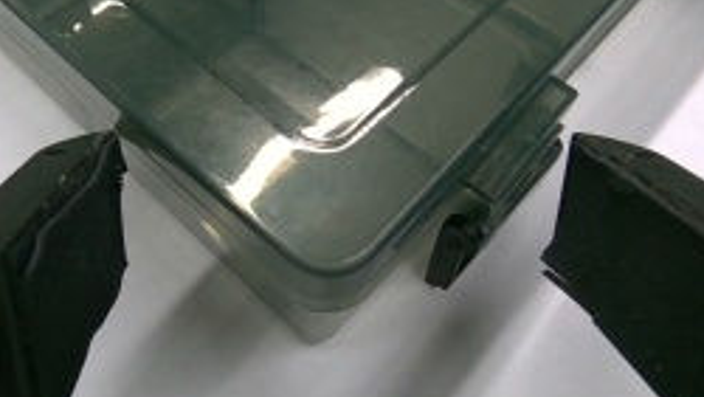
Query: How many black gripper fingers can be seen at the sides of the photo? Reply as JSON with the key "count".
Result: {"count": 2}
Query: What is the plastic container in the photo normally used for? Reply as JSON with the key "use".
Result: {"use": "storing things"}
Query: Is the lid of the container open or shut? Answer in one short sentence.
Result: The lid is shut.
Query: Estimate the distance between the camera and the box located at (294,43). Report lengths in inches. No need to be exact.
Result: roughly 4 inches
